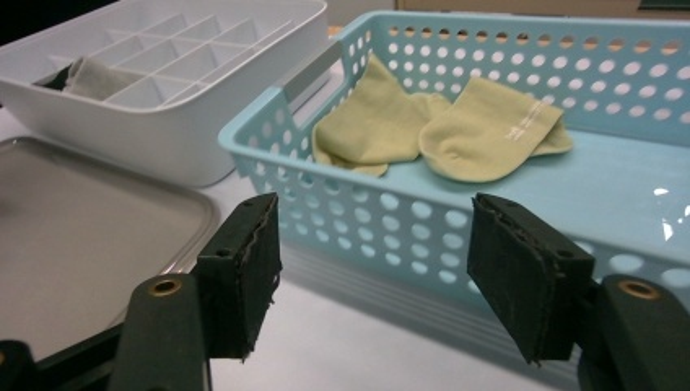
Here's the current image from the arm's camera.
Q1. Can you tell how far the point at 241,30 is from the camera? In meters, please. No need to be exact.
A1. 0.42 m

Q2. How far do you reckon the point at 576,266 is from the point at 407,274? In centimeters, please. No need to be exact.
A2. 13 cm

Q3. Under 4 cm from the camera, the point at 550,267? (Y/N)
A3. N

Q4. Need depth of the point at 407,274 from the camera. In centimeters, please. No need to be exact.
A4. 20 cm

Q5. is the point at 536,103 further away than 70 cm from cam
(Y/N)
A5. N

